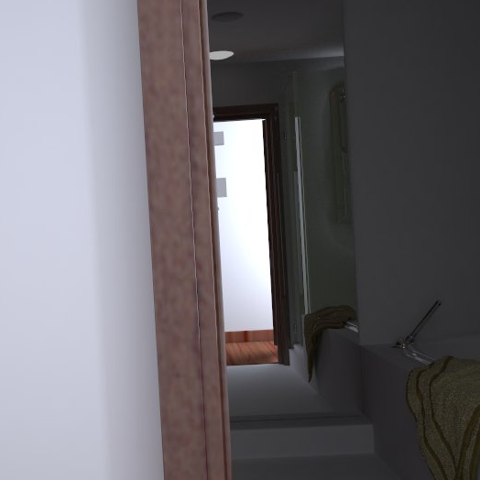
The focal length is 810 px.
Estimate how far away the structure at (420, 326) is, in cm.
354.8
